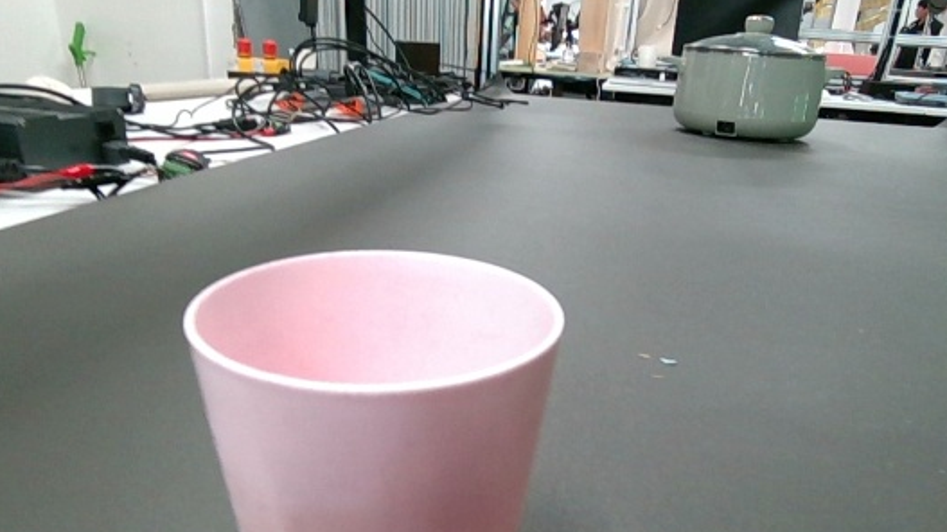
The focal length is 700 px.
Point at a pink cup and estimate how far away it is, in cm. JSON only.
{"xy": [362, 484], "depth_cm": 11.9}
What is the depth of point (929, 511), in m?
0.224
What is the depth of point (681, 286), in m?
0.428
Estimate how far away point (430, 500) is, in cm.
12.5
